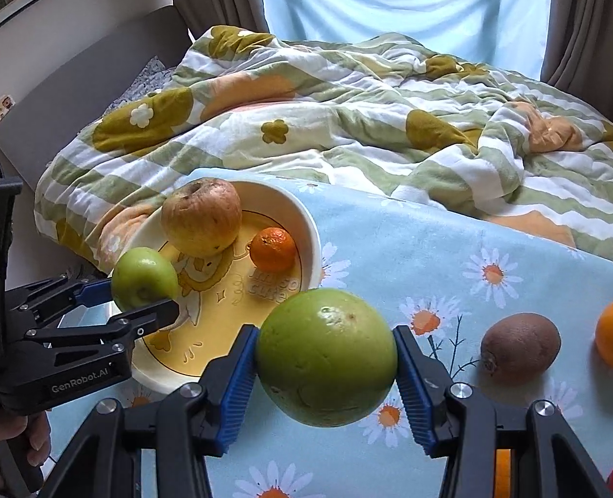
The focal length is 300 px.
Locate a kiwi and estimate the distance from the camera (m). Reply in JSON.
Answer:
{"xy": [519, 344], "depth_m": 0.147}

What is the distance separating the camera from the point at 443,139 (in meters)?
0.544

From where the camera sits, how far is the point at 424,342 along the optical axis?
0.644 ft

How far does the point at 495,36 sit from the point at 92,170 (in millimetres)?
1604

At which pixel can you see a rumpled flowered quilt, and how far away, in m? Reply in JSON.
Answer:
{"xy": [347, 119], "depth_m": 0.626}

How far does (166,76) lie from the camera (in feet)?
3.390

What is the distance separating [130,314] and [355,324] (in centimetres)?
14.3

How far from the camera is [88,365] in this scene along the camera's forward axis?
4.18 inches

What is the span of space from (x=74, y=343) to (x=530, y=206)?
0.652 meters

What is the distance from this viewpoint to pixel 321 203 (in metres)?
0.289

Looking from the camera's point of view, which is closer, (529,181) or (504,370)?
(504,370)

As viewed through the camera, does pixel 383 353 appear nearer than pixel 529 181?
Yes

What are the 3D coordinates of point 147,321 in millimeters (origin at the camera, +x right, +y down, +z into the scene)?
(-100, 44, 164)

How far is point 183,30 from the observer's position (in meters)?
1.153

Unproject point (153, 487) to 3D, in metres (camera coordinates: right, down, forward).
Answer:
(-0.127, 0.189, 0.158)

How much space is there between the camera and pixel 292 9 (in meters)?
1.124

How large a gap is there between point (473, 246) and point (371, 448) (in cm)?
18.3

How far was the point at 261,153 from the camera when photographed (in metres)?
0.656

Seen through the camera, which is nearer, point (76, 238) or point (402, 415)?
point (402, 415)

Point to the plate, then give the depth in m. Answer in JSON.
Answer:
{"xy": [310, 236], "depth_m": 0.223}

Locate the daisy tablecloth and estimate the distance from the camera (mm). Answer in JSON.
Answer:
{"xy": [419, 256], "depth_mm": 236}
